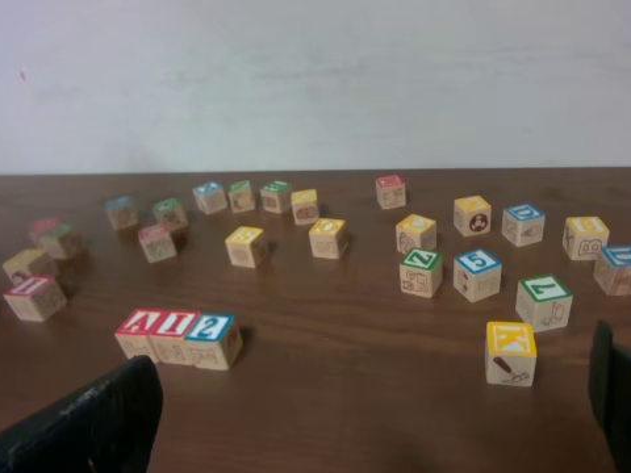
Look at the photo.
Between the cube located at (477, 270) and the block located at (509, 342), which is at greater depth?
cube
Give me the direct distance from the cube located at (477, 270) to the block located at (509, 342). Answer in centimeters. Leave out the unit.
8.1
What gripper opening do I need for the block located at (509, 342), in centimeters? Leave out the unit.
3.2
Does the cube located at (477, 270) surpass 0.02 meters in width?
Yep
